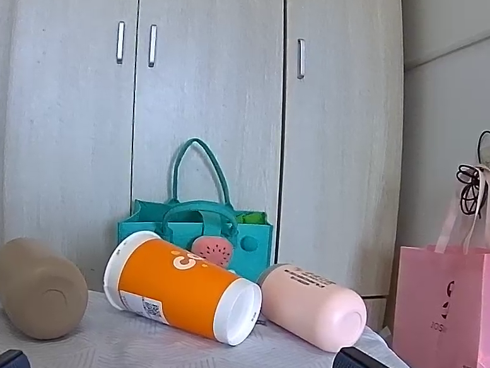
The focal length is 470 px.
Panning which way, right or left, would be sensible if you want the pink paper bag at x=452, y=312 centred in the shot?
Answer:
right
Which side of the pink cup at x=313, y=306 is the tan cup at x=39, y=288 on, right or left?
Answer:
left
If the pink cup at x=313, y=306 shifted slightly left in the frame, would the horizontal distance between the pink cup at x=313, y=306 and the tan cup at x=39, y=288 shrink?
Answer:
yes
